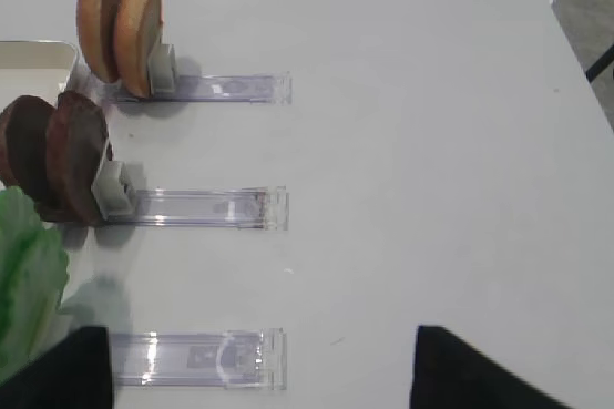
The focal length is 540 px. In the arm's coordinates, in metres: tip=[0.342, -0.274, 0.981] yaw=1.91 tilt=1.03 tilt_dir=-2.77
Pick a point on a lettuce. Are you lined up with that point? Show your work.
Lettuce: pixel (11, 294)
Where the gripper would land if lowered straight down: below the image
Offset right in the image ≈ -0.127 m
Offset up in the image ≈ 0.088 m
Image right, in the arm's axes = (cos(yaw), sin(yaw)) = (cos(1.91), sin(1.91)) = (-0.333, 0.943)
Image up, in the arm's axes = (-sin(yaw), cos(yaw)) = (-0.943, -0.333)
Move = offset right × image right + offset up × image up = -0.127 × (-0.333, 0.943) + 0.088 × (-0.943, -0.333) = (-0.041, -0.149) m
New position = tip + move = (0.342, -0.274) + (-0.041, -0.149) = (0.301, -0.423) m
Length of the move = √((-0.041)² + (-0.149)²) = 0.155 m
Lined up (within 0.02 m)? 0.155 ≥ 0.02, so no
